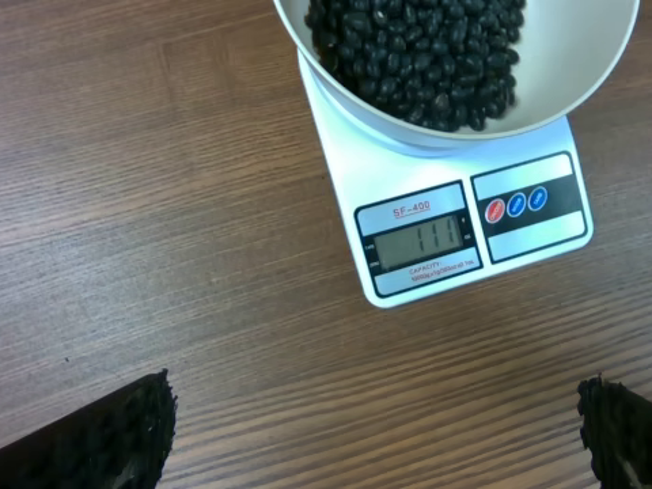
| the scale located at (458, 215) forward offset from the fingertips along the tool axis | 17.6 centimetres |
| the white bowl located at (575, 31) ahead of fingertips along the gripper's pointing direction | 18.3 centimetres |
| gripper-frame up/down to the white bowl | Up 7.2 centimetres |
| the display L-R distance from jaws | Right 2.4 centimetres |
